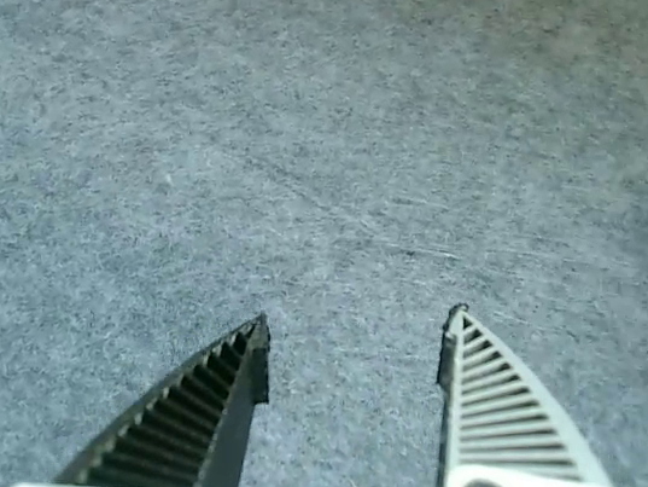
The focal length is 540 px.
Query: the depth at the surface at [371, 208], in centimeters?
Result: The depth of the surface at [371, 208] is 24.2 centimeters.
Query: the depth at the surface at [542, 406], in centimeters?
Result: The depth of the surface at [542, 406] is 9.6 centimeters.
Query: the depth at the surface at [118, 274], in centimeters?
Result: The depth of the surface at [118, 274] is 21.3 centimeters.
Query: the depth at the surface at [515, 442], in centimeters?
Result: The depth of the surface at [515, 442] is 8.8 centimeters.
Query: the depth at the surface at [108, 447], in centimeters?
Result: The depth of the surface at [108, 447] is 8.5 centimeters.
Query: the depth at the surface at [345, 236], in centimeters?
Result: The depth of the surface at [345, 236] is 23.3 centimeters.
